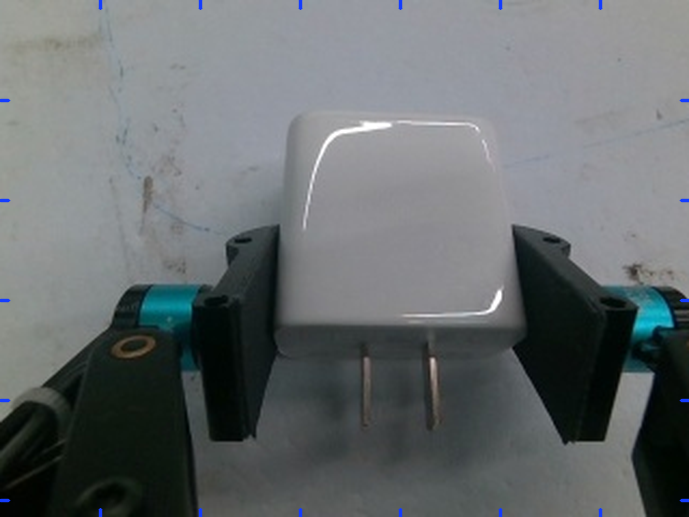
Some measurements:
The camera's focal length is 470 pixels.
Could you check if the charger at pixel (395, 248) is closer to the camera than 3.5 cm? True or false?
False
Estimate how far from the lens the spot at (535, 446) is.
10.0 cm
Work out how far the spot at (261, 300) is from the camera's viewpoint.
8.0 cm
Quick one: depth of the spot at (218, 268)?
11.4 cm
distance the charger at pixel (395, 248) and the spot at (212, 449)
5.7 cm
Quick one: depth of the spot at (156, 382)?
6.1 cm
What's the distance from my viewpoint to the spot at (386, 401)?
10.3 cm
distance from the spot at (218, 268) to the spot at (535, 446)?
8.3 cm
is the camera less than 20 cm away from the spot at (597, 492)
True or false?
True
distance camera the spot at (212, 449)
9.8 cm
